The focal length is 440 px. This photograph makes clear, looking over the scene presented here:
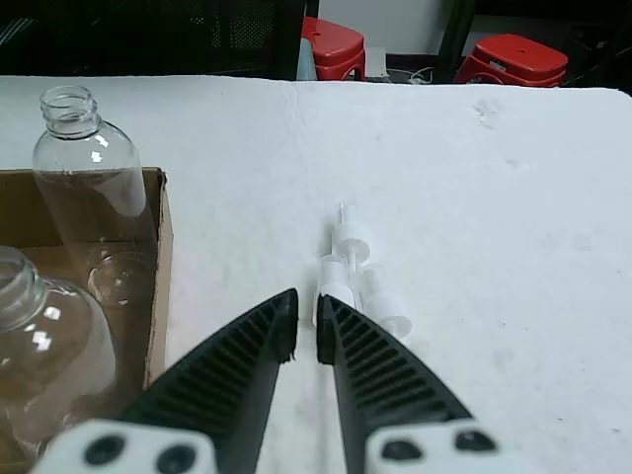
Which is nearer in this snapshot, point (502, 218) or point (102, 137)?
point (102, 137)

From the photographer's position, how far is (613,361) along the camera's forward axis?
0.26m

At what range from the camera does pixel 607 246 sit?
1.084 ft

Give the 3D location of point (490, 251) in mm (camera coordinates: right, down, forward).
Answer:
(116, 9, 312)

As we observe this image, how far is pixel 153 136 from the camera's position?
14.37 inches

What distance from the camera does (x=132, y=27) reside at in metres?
0.57

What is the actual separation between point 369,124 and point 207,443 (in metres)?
0.37

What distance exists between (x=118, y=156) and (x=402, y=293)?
0.570 feet

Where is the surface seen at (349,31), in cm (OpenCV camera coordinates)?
(8.5, -73.0, 157.7)

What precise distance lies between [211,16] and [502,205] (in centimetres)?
44.5

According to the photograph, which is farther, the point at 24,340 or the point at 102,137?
the point at 102,137

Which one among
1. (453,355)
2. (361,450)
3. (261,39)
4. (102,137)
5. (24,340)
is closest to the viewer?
(361,450)

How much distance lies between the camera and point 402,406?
89 millimetres

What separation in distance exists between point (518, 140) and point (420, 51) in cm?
207.2

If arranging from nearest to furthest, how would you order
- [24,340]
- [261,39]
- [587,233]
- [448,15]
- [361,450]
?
[361,450], [24,340], [587,233], [261,39], [448,15]

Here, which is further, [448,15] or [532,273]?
[448,15]

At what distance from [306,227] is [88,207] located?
143mm

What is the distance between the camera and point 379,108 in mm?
443

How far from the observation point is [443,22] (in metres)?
2.21

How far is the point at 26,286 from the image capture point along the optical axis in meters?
0.12

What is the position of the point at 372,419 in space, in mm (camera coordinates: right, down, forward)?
(9, 35, 85)

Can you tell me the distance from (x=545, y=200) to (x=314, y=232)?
0.643ft

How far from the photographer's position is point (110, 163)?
0.623ft
